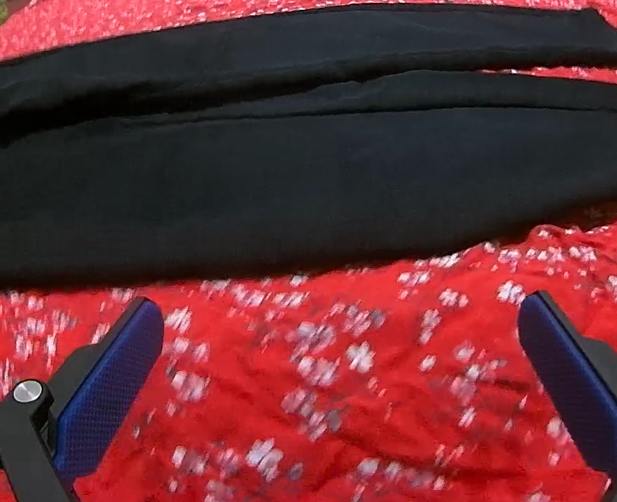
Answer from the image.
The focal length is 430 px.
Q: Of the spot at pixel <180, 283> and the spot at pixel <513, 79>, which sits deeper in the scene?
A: spot at pixel <513, 79>
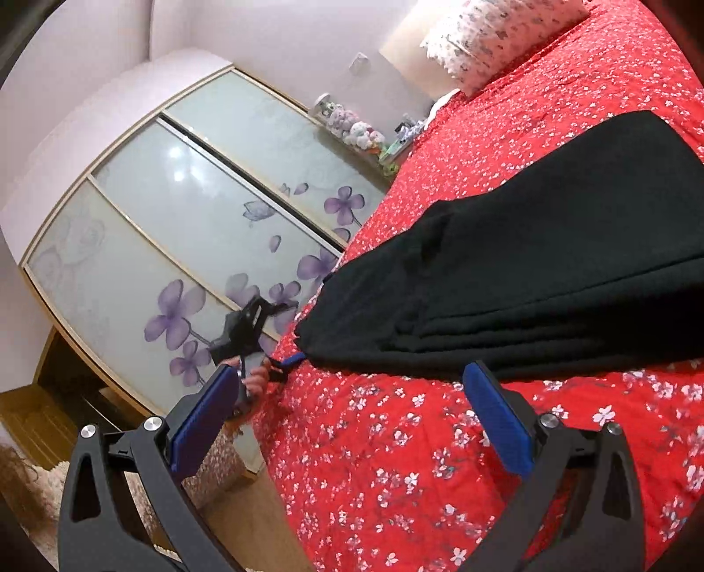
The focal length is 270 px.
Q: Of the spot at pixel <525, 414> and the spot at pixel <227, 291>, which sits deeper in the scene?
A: spot at pixel <227, 291>
